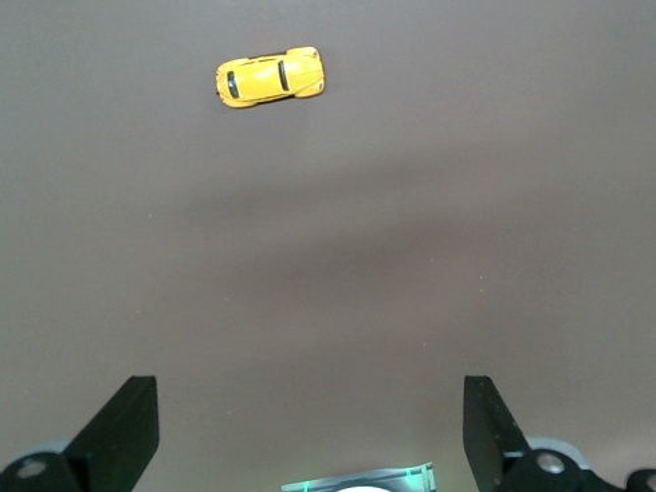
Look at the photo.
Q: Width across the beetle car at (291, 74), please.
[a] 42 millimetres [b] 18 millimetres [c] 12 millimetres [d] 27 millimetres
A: [a] 42 millimetres
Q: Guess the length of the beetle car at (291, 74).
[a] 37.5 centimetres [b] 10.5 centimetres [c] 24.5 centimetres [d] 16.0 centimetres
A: [b] 10.5 centimetres
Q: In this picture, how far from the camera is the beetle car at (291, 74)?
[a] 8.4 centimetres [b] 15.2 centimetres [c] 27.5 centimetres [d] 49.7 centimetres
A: [d] 49.7 centimetres
